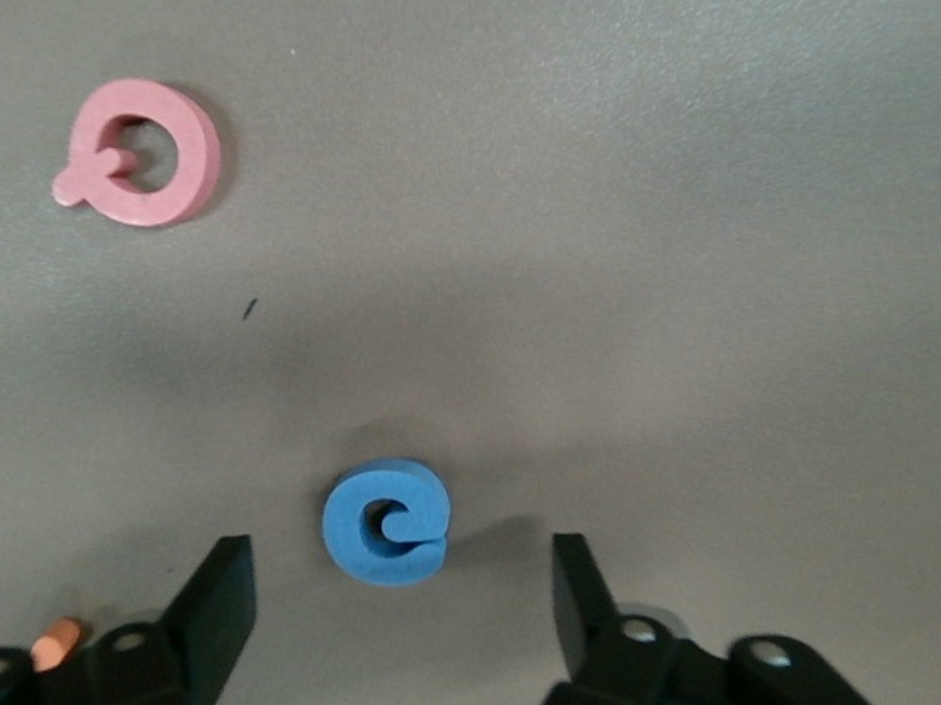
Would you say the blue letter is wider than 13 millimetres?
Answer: yes
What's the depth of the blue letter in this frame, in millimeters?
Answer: 163 millimetres
